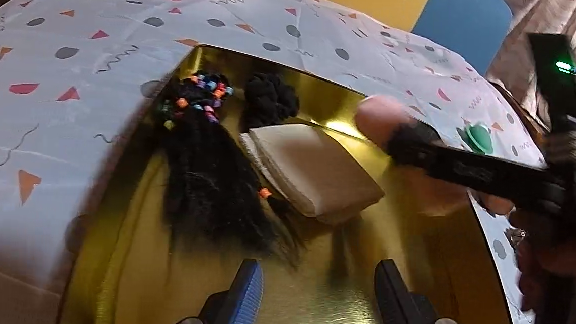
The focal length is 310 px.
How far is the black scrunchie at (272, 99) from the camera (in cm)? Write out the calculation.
Actual size ≈ 5.1 cm
Edge pixels: (245, 101), (299, 101)
Size in the image = 299 − 245 = 54 px
Depth = focal length × actual size / size in the image = 310 × 5.1 / 54 = 29.3 cm
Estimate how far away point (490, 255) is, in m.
0.224
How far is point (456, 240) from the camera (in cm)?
26.6
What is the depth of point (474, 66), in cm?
101.8
